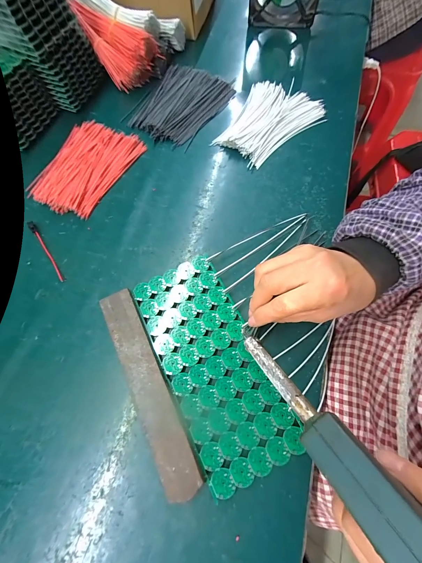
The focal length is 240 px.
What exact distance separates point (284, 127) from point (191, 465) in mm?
433

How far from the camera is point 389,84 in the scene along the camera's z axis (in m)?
0.875

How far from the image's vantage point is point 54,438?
236 mm

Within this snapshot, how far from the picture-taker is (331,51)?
0.430 metres

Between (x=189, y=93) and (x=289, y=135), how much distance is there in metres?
0.180

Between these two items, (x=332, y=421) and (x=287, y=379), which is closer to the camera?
(x=332, y=421)

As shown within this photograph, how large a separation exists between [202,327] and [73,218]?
0.233 meters

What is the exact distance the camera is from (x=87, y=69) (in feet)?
1.325

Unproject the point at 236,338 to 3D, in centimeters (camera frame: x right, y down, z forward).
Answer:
(2.7, 5.9, 25.4)

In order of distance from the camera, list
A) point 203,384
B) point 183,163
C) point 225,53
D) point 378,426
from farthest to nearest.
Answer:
point 225,53
point 183,163
point 378,426
point 203,384

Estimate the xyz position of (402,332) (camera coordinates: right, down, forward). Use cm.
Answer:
(22.8, 6.0, 28.9)

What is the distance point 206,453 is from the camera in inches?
8.62

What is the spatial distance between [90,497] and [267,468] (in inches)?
6.29

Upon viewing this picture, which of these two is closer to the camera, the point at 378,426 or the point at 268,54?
the point at 378,426

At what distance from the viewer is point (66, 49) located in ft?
1.201

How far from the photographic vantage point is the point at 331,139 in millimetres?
357

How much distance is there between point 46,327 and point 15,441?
0.111 meters

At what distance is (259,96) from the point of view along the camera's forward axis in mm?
386

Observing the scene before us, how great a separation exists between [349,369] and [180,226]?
0.274 meters

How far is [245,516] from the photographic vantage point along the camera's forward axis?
0.209m

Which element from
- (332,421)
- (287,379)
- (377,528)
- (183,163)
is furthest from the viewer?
(183,163)

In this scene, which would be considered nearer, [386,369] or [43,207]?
[386,369]

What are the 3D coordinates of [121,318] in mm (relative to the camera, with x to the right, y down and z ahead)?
(-96, 40, 261)
